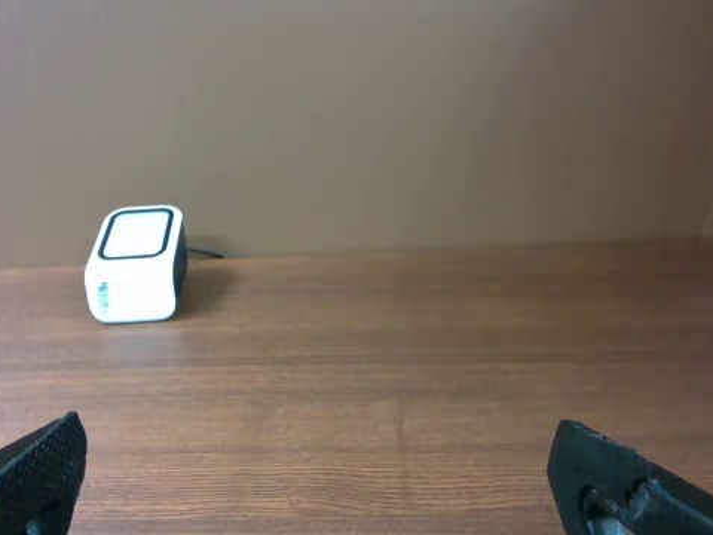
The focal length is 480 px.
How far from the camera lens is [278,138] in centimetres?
56.8

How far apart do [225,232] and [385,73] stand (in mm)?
275

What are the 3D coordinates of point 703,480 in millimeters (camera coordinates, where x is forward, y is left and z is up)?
(315, -214, -132)

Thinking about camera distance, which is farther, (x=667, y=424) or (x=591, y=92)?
(x=591, y=92)

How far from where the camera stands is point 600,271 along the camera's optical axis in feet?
1.907

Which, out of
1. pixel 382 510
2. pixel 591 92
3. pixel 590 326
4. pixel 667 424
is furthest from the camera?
pixel 591 92

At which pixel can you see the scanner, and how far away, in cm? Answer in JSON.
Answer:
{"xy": [137, 266], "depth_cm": 46.3}

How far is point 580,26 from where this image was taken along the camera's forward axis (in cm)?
54.5

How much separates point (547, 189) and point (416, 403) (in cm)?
37.5

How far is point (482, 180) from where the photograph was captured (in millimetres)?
612

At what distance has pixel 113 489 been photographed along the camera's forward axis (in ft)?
0.979

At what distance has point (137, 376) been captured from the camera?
402mm

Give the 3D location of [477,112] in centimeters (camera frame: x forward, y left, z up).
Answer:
(57.5, -14.0, 18.2)

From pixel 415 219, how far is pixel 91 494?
1.515 ft

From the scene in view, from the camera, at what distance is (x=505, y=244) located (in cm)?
65.4

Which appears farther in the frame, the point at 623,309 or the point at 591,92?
the point at 591,92

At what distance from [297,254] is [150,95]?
26.0cm

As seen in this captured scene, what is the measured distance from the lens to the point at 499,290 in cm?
54.0
